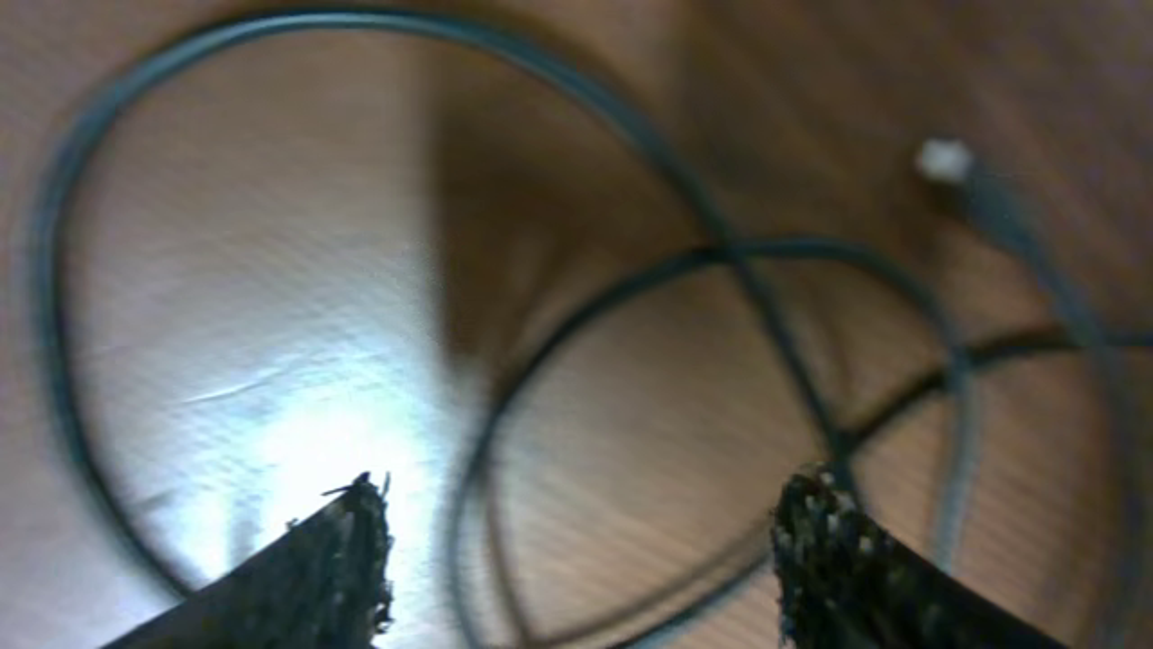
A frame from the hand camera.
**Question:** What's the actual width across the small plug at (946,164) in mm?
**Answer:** 11 mm

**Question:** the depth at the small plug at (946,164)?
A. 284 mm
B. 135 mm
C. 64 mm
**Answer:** B.

